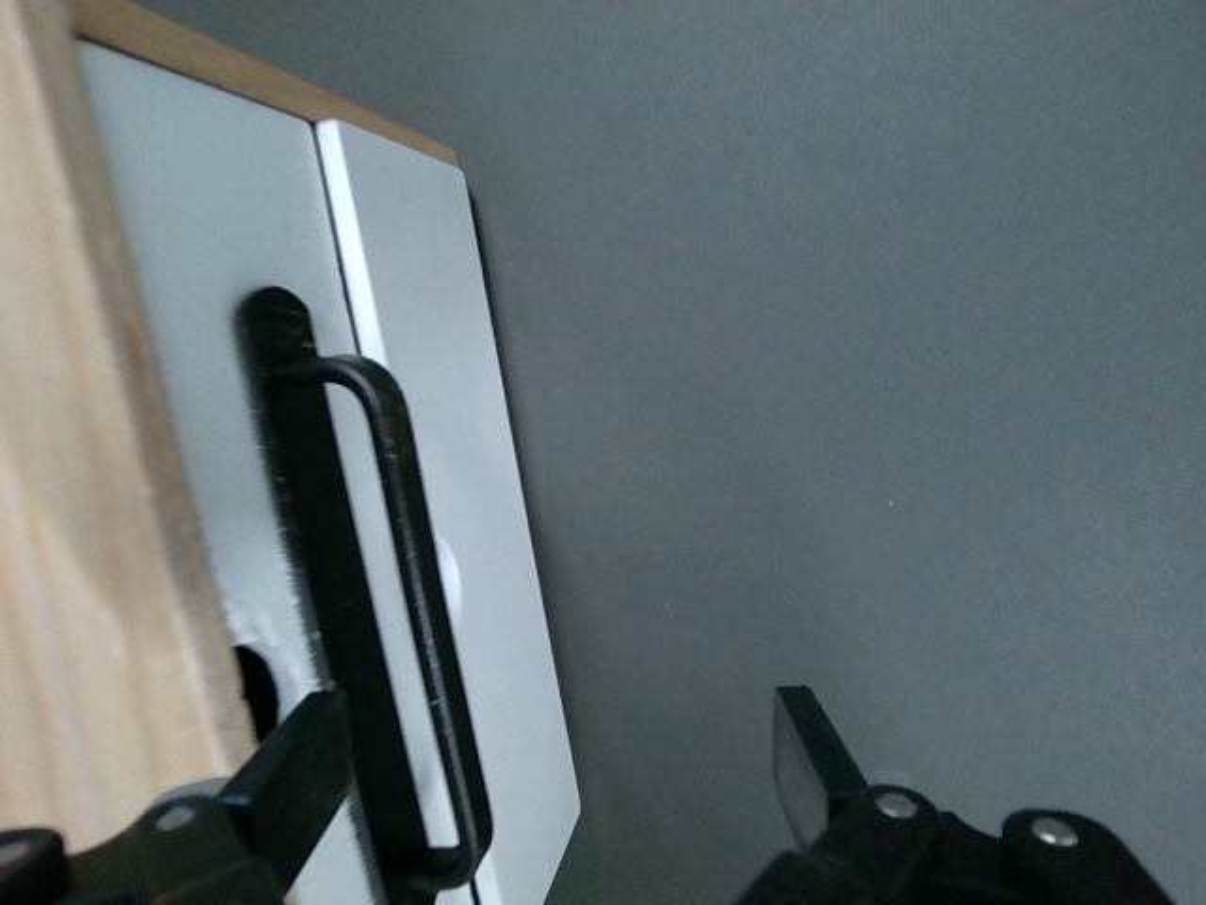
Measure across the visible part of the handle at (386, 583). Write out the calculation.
Actual size ≈ 3.7 cm
Edges: (306, 601), (438, 572)
Size in the image = √((438 - 306)² + (601 - 572)²) = 135 px
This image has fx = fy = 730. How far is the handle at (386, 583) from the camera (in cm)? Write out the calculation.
Depth = focal length · actual size / size in the image = 730 · 3.7 / 135 = 20.0 cm
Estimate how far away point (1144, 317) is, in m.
0.29
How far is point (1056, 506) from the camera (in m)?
0.31
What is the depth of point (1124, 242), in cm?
28.8
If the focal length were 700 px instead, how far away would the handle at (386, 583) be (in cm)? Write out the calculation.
Depth = focal length · actual size / size in the image = 700 · 3.7 / 135 = 19.2 cm
